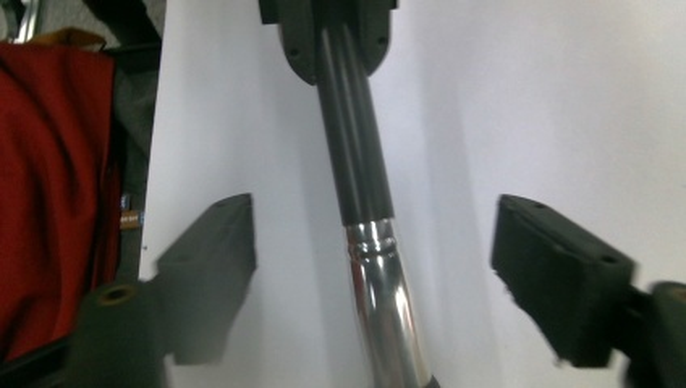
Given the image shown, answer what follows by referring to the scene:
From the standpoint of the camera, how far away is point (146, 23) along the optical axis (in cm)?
41.6

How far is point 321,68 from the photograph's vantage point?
0.365 ft

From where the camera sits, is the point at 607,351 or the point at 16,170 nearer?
the point at 607,351

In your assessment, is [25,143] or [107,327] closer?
[107,327]

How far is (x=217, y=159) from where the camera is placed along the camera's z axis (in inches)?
7.44

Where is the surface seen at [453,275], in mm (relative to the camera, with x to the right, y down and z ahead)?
(53, 39, 167)

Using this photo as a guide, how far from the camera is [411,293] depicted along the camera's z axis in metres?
0.167

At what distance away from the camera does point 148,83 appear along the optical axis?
295 millimetres

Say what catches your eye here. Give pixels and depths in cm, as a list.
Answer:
- shiny metal shaft (385, 307): 10.0 cm

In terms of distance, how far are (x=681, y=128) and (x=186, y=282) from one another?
22.8cm

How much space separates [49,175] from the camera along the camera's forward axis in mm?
224

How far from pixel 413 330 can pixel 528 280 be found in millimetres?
37

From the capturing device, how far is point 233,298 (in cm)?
8.3

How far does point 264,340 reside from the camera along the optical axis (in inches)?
6.64

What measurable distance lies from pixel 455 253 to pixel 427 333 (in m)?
0.040

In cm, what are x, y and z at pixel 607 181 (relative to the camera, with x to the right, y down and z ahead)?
(12.9, -0.5, 17.0)

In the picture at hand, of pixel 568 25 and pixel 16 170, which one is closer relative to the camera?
pixel 568 25

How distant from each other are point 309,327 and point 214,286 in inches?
4.23
